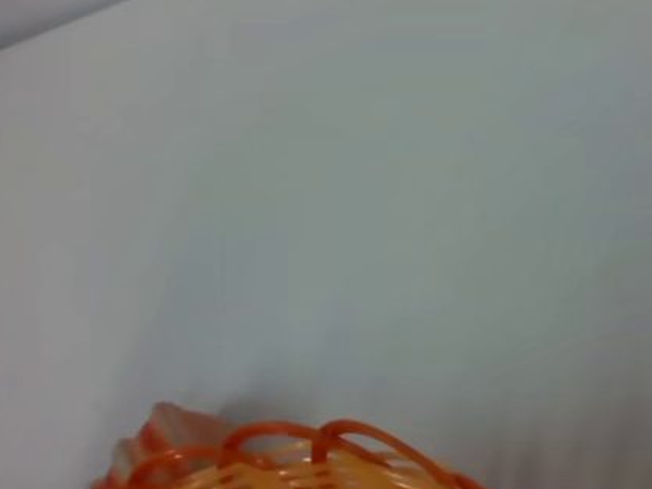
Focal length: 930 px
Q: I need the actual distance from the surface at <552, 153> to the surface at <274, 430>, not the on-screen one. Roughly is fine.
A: The estimated distance from the surface at <274, 430> to the surface at <552, 153> is 5 inches.
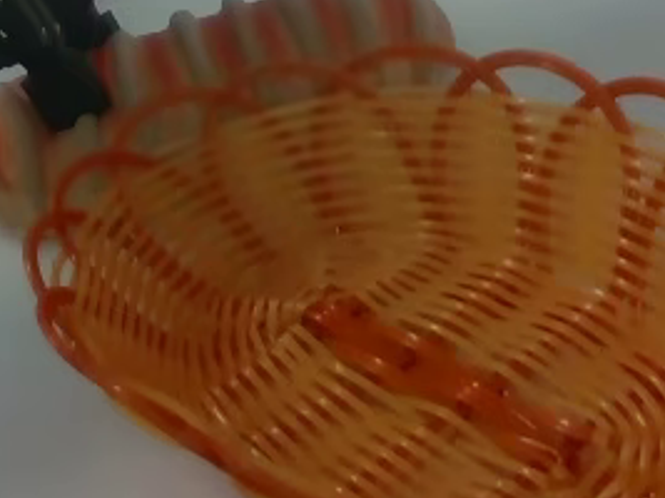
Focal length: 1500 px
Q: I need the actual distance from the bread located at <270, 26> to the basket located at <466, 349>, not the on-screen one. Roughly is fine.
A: The estimated distance from the basket located at <466, 349> to the bread located at <270, 26> is 5 inches.
